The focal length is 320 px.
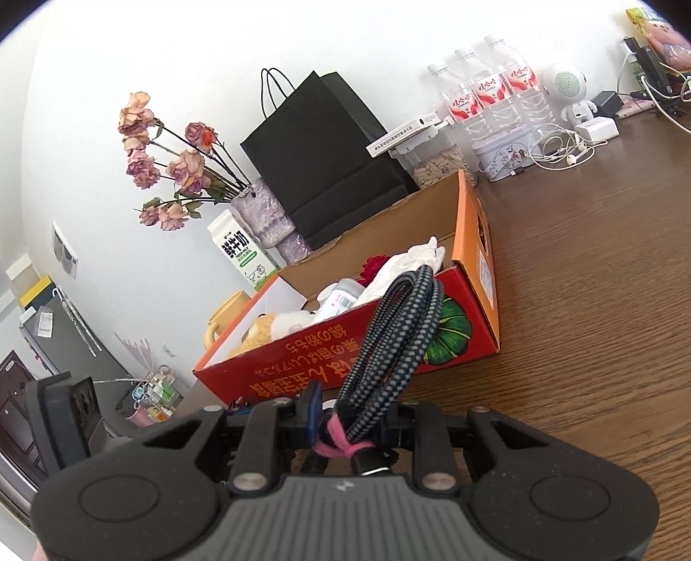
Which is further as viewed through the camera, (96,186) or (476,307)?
(96,186)

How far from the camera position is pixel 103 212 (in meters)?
1.10

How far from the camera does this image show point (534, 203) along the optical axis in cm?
31.0

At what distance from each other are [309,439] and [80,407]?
14.7 cm

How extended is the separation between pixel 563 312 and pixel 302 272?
38.8 centimetres

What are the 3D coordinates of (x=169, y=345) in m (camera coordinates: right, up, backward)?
(-0.958, -0.181, -1.560)

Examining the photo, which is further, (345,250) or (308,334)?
(345,250)

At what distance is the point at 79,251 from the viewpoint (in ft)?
4.63

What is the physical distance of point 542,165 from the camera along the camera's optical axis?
37.5 cm

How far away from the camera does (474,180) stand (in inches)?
18.97

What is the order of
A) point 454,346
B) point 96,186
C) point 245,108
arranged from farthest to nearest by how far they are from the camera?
point 96,186, point 245,108, point 454,346

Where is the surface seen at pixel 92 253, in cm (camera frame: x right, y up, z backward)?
(-141.1, 32.2, -135.9)

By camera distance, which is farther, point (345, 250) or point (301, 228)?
point (301, 228)

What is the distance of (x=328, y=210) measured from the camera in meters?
0.62

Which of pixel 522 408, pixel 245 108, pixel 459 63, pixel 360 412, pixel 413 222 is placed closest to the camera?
pixel 360 412

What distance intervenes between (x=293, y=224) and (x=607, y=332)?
64.3 centimetres

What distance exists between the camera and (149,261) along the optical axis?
116.7 centimetres

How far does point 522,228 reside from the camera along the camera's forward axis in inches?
11.28

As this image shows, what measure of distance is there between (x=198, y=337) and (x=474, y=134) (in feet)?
4.45

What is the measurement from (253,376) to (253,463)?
247mm

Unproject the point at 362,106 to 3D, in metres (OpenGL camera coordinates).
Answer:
(0.033, 0.400, -0.535)

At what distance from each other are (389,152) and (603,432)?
513mm

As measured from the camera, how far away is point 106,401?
2.08 m
